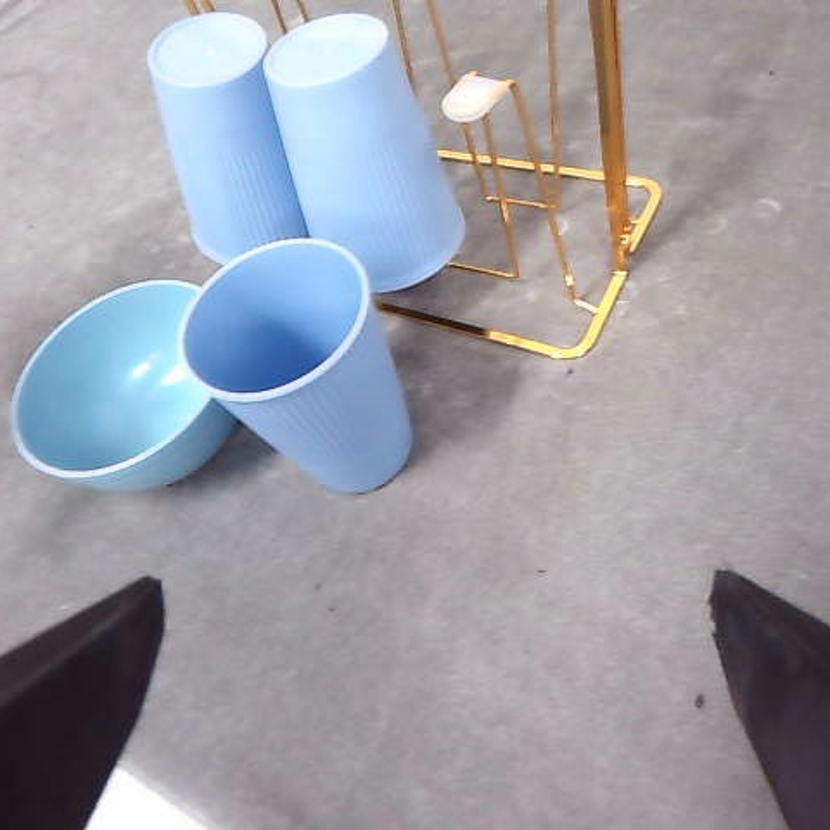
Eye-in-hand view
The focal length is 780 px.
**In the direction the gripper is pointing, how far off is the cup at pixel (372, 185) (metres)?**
0.265 m or so.

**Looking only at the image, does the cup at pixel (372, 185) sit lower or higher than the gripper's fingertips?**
In the image, the cup at pixel (372, 185) appears higher than the gripper's fingertips.

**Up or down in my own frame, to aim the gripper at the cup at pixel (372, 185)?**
For pointing at the cup at pixel (372, 185), the required vertical shift in the gripper's frame is up.

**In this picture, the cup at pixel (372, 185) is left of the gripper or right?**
Hmm, left.

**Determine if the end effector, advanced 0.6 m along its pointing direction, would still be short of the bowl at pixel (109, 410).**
No.

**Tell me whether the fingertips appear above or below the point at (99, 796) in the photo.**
The fingertips appear above the point at (99, 796) in the photo.

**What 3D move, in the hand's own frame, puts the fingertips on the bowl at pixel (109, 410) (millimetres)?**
It's 182 mm left, 84 mm down and 302 mm forward in the gripper's frame.

